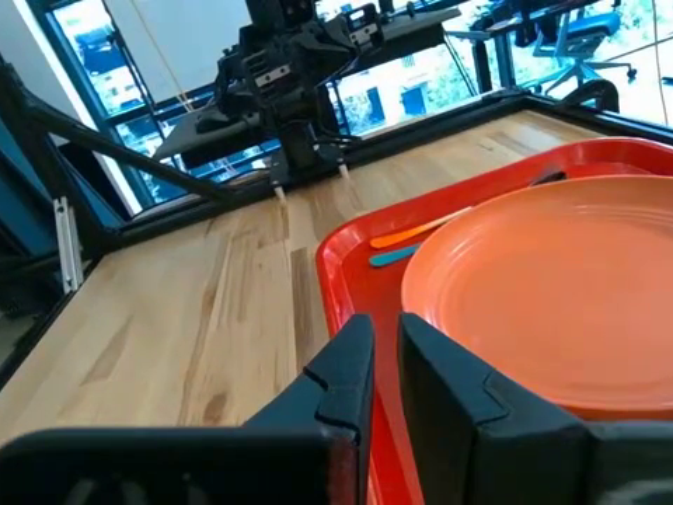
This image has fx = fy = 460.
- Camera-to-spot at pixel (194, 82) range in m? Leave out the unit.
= 2.927
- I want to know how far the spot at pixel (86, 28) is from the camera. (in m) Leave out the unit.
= 2.846
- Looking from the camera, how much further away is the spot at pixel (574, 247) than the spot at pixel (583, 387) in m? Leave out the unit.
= 0.114
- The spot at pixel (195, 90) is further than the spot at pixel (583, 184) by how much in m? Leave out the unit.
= 2.559
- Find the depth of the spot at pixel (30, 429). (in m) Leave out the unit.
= 0.393
